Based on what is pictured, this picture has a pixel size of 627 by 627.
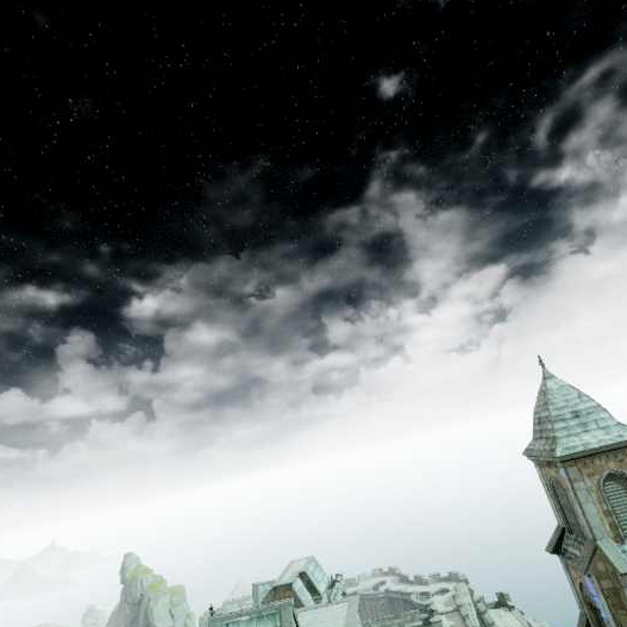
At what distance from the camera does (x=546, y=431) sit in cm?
2612

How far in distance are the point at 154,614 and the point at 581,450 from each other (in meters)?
85.7

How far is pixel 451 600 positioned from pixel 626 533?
165 feet

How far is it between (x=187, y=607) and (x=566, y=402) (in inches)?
3414

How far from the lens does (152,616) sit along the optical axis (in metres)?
73.5

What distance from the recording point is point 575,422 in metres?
24.8

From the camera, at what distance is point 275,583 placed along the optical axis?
42.3 meters

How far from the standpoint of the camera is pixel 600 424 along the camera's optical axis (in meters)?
24.4

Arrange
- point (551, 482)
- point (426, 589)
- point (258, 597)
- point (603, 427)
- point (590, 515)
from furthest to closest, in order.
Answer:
1. point (426, 589)
2. point (258, 597)
3. point (551, 482)
4. point (603, 427)
5. point (590, 515)

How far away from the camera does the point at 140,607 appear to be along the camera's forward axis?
7708 cm

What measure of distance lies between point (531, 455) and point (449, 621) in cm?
4384

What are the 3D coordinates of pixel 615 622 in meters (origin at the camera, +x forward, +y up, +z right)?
(20.74, -17.33, 16.82)

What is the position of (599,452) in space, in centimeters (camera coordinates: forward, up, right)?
(2336, -881, 1778)

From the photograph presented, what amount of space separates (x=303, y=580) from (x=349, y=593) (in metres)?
38.3

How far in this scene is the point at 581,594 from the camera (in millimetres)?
24109

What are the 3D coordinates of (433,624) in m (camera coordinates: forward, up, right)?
(40.78, -34.02, 13.10)

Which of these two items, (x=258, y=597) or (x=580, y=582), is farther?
(x=258, y=597)

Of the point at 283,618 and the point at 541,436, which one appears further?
the point at 541,436

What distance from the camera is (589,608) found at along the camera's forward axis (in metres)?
23.7

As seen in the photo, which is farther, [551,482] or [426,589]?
[426,589]

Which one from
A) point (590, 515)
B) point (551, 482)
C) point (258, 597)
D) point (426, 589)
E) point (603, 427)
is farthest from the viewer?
point (426, 589)

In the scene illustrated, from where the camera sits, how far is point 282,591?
41.8 meters

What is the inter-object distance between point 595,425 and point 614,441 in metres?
1.44
